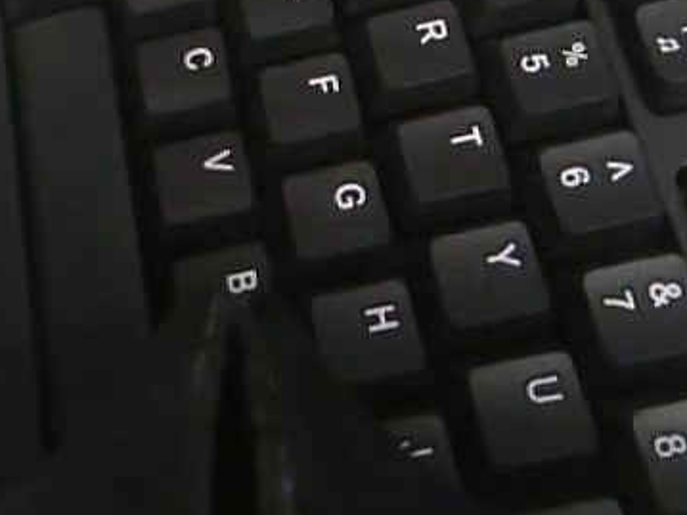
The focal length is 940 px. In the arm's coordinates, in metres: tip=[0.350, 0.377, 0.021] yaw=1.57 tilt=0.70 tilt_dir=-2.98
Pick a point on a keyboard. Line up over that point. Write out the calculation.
Keyboard: at (397, 27)
Going straight down, the gripper lands at: (240, 419)
Error right in the picture ≈ 0.025 m
Error up in the picture ≈ 0.061 m
Picture right, in the arm's axes = (cos(yaw), sin(yaw)) = (cos(1.57), sin(1.57)) = (0.001, 1.000)
Picture up, in the arm's axes = (-sin(yaw), cos(yaw)) = (-1.000, 0.001)
Move = error right × picture right + error up × picture up = 0.025 × (0.001, 1.000) + 0.061 × (-1.000, 0.001) = (-0.061, 0.025) m
Goal = tip + move = (0.350, 0.377) + (-0.061, 0.025) = (0.289, 0.402) m
Distance to move = √((-0.061)² + 0.025²) = 0.066 m
Lined up before the move (within 0.02 m)? 0.066 ≥ 0.02, so no
